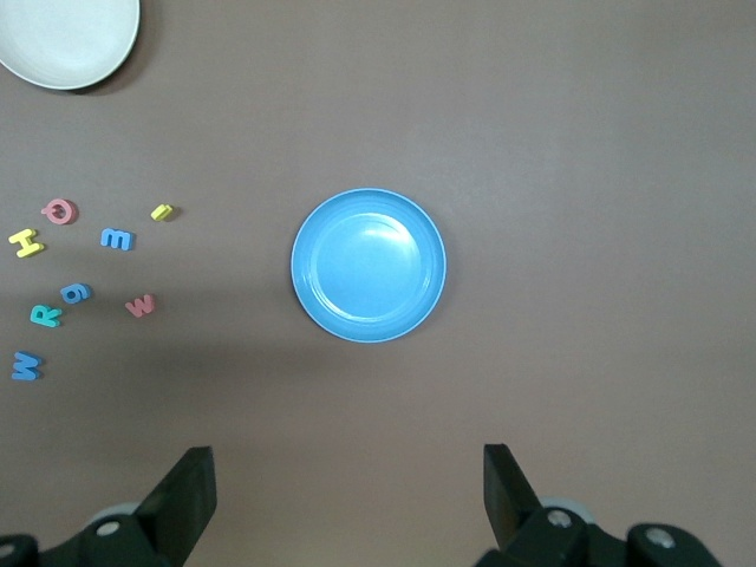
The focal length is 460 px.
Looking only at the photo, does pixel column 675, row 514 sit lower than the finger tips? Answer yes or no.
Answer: Yes.
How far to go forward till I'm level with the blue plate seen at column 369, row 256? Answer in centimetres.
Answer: Approx. 44.8 centimetres.
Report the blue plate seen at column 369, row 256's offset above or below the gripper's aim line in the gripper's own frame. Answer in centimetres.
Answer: Up by 4.6 centimetres.
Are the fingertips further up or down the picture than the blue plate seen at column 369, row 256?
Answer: Down.
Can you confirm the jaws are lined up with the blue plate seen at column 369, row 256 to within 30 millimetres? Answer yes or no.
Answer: No.
